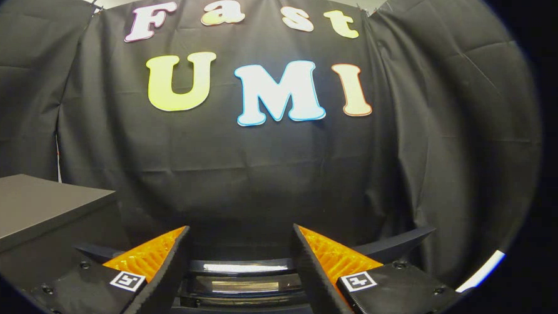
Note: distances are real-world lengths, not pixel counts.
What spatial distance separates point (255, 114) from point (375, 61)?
74.2cm

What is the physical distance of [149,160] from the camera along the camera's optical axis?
0.711 meters

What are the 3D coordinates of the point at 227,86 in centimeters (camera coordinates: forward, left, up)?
(77.6, 20.5, 33.6)

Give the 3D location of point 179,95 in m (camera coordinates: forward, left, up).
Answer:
(0.747, 0.407, 0.297)

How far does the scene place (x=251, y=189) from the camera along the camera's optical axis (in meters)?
0.778

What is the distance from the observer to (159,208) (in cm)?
72.4

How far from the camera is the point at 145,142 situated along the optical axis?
70.7 centimetres

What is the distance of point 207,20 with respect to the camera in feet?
2.499

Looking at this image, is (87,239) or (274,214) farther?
(274,214)

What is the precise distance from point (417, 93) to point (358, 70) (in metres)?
0.324

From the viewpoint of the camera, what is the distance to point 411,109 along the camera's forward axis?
743mm

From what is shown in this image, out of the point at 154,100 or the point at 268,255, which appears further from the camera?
the point at 268,255

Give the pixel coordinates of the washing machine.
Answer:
(251, 308)

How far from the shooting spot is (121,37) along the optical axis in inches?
24.98

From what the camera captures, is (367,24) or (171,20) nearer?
(171,20)

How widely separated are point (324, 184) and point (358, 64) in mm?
701

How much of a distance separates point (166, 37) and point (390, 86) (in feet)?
3.707

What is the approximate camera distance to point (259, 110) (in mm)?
786
